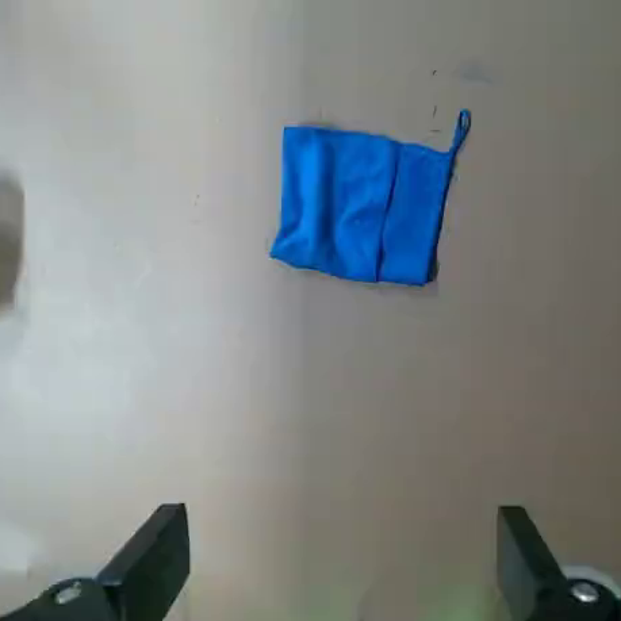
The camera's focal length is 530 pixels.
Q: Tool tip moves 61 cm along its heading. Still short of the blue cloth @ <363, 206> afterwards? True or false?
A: False
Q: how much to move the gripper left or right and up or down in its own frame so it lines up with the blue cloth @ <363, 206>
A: Left by 0.6 cm, up by 13.4 cm
